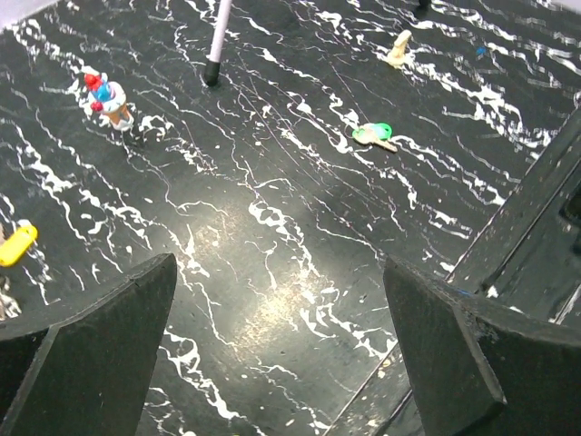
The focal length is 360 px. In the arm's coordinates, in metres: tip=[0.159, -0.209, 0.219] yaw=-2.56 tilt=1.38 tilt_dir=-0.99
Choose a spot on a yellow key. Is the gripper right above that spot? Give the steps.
Yellow key: at (19, 242)
Spot straight below the gripper: (277, 347)
Gap right in the picture ~ -0.274 m
Gap up in the picture ~ 0.102 m
Picture right, in the arm's axes = (cos(yaw), sin(yaw)) = (cos(-2.56), sin(-2.56)) = (-0.836, -0.549)
Picture up, in the arm's axes = (-sin(yaw), cos(yaw)) = (0.549, -0.836)
Move = gap right * picture right + gap up * picture up = -0.274 * (-0.836, -0.549) + 0.102 * (0.549, -0.836) = (0.285, 0.065) m
New position = tip + move = (0.159, -0.209) + (0.285, 0.065) = (0.444, -0.144) m
Distance to move = sqrt(0.285**2 + 0.065**2) = 0.292 m
Lined up (within 0.02 m)? 0.292 >= 0.02, so no
